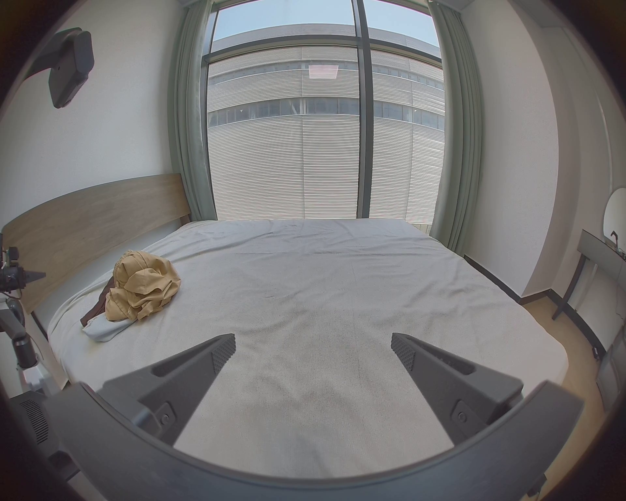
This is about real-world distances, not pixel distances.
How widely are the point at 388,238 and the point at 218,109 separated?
180.7 cm

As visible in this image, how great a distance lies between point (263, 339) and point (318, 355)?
0.133 meters

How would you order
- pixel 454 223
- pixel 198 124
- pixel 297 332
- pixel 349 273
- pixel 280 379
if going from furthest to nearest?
pixel 454 223 > pixel 198 124 > pixel 349 273 > pixel 297 332 > pixel 280 379

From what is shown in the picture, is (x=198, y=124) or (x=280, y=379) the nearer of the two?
(x=280, y=379)

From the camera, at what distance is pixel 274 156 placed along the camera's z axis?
4.371ft

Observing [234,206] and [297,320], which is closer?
[297,320]

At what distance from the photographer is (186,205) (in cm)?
132.5

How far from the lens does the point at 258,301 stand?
0.483 meters

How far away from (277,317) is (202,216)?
56.11 inches

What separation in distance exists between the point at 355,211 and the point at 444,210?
81.1 centimetres

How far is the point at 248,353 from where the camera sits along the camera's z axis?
0.326 metres

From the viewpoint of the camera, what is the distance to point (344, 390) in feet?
0.817

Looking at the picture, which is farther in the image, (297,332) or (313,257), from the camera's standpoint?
(313,257)

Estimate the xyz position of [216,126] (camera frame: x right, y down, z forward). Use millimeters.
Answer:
(-886, -1144, 1208)

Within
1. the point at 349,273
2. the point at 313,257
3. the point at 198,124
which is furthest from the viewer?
the point at 198,124

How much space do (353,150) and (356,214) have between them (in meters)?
0.569

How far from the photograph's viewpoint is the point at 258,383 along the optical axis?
0.864ft

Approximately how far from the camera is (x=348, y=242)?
0.895 meters

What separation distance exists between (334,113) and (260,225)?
1.124 meters

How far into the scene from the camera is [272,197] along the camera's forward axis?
1.466m

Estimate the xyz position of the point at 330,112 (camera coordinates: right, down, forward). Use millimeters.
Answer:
(154, -1170, 1178)

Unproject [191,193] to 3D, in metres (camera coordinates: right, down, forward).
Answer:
(-1.085, -0.516, 1.274)

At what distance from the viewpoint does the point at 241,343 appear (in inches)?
13.74
